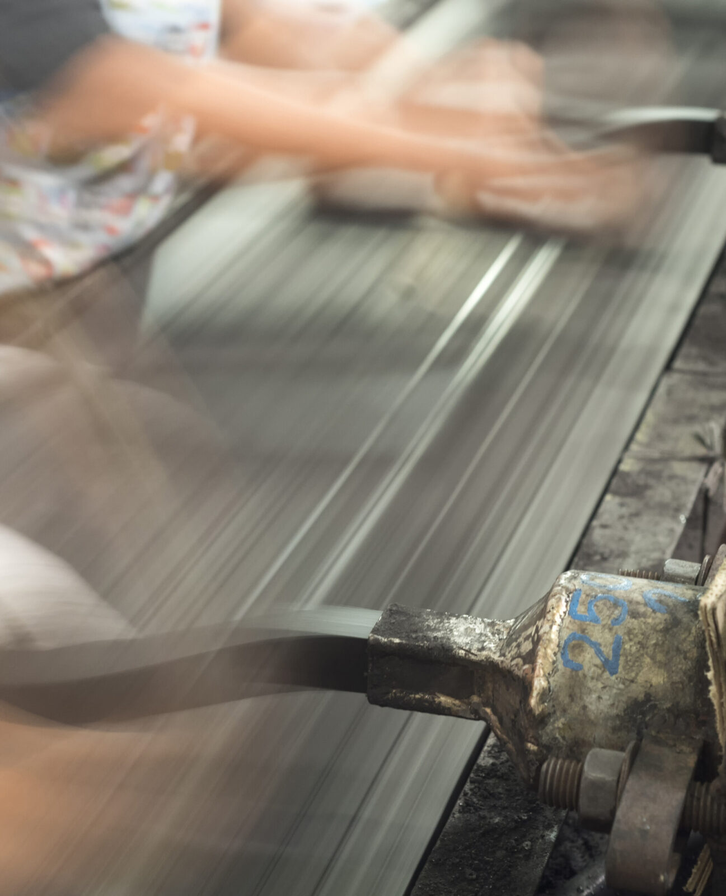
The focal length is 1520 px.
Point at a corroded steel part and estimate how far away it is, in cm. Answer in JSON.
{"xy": [556, 667], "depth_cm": 59.7}
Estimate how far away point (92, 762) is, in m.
0.781
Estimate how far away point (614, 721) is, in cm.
59.4
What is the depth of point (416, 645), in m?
0.635
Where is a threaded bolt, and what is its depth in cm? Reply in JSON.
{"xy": [560, 783], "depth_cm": 59.1}
